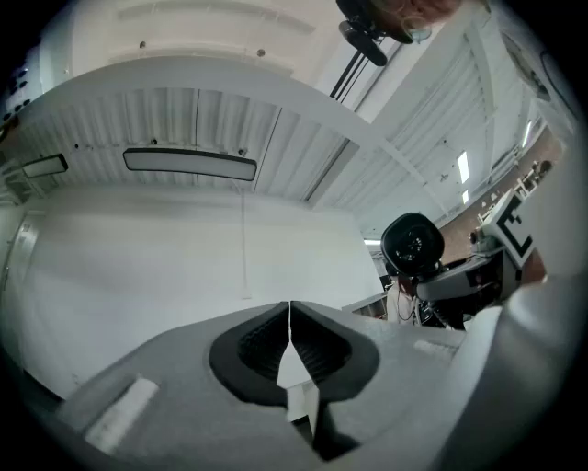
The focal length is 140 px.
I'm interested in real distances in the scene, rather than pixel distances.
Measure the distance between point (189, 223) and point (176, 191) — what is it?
0.492 meters

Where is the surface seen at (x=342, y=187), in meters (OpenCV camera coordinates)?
(0.745, -0.723, 2.019)

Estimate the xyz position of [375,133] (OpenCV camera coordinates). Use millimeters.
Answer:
(805, -992, 1081)

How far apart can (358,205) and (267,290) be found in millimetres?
2263

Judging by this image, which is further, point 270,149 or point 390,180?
point 390,180

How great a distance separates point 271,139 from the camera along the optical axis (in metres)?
1.223

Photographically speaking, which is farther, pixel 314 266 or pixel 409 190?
pixel 409 190

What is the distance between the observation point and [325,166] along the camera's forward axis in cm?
164.8

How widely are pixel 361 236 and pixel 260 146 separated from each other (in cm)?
213.0

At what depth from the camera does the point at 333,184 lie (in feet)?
5.564

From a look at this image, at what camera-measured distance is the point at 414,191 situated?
2.399 m

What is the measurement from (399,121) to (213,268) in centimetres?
251.4

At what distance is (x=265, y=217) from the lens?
1.657 m

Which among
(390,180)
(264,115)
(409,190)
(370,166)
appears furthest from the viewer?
(409,190)

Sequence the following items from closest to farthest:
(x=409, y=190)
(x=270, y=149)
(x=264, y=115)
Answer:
(x=264, y=115) < (x=270, y=149) < (x=409, y=190)

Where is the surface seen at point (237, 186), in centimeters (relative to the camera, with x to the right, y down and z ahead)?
(-69.9, -59.0, 159.7)

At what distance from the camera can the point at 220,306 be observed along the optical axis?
986mm

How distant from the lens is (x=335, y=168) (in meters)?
1.599

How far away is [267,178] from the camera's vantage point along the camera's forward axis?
1647 mm

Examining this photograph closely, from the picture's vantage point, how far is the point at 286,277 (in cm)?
137.5

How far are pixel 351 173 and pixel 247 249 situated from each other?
5.591 ft

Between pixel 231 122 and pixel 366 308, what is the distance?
2.474m

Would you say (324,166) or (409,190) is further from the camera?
(409,190)
